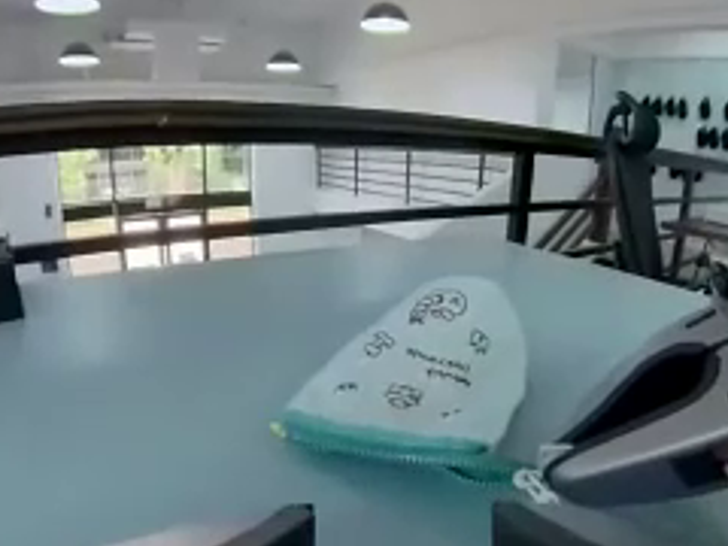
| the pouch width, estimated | 13 centimeters |
